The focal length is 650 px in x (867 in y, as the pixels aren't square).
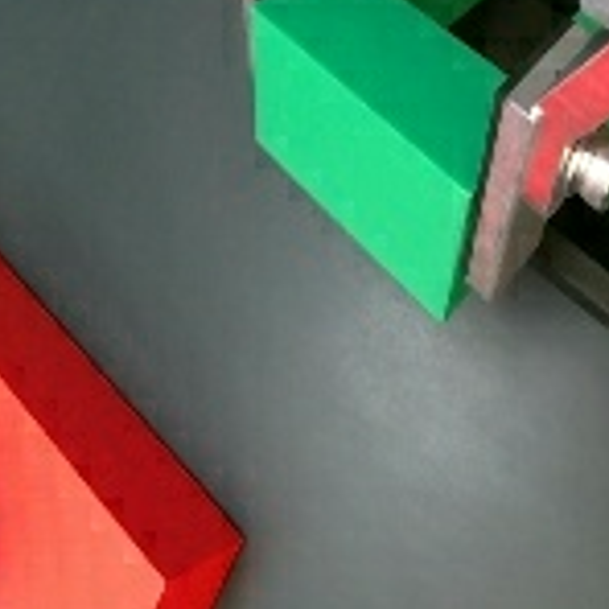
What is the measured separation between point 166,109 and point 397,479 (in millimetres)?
146

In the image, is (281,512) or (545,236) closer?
(545,236)

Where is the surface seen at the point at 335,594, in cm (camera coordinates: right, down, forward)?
(1.1, 7.8, 23.2)

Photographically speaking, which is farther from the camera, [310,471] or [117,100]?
[117,100]

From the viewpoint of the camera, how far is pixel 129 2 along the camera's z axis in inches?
10.98

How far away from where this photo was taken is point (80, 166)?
285 mm

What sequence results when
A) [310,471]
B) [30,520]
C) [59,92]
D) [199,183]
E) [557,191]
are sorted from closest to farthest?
[557,191] < [30,520] < [310,471] < [199,183] < [59,92]

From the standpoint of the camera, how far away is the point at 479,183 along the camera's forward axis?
127 millimetres

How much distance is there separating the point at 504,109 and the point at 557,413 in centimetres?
11.9

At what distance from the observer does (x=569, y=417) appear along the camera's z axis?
0.205m

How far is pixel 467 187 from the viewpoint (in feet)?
0.410

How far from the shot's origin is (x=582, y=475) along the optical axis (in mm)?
203

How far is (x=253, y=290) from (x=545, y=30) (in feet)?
0.412

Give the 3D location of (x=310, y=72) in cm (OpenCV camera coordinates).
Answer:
(0.2, -4.0, 14.6)

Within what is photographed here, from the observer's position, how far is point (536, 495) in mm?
208

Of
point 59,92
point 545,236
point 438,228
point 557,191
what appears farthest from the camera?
point 59,92

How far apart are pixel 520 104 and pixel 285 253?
0.146m

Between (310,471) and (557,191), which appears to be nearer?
(557,191)

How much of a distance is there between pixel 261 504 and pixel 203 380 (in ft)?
0.140

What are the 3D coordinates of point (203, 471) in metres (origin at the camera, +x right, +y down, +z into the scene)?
(-0.039, 0.048, 0.255)

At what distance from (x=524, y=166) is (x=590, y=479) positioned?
0.393ft

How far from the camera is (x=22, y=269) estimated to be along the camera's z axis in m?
0.294

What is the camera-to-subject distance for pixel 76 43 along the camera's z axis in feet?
0.948
